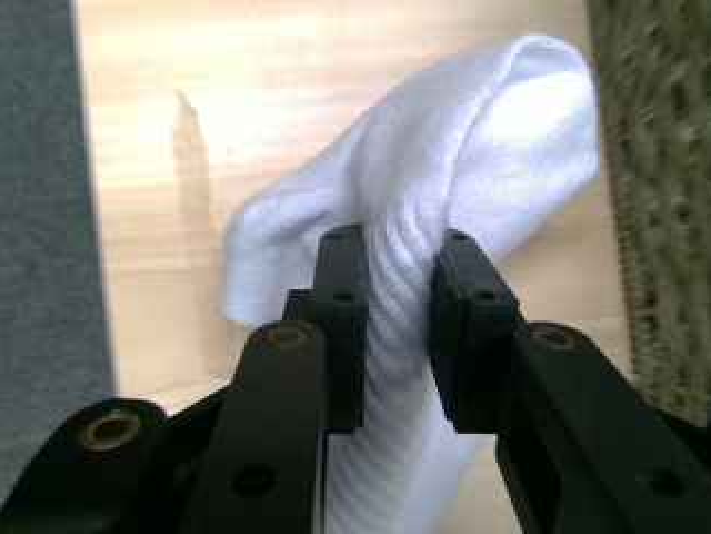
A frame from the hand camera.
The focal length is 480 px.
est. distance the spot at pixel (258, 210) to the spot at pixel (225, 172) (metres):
0.037
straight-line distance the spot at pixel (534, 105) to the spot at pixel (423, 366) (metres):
0.069
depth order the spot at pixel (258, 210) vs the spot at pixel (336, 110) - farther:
spot at pixel (336, 110)
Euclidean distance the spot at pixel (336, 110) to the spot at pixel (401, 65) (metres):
0.026
